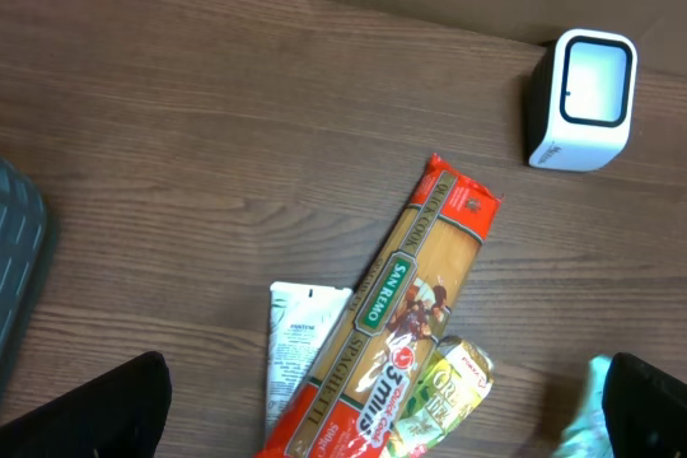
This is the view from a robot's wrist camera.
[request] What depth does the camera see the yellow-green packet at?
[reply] Its depth is about 34.3 centimetres.
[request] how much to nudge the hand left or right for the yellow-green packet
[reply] It's 6.0 centimetres to the right.
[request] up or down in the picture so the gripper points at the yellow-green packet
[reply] Down, toward the yellow-green packet.
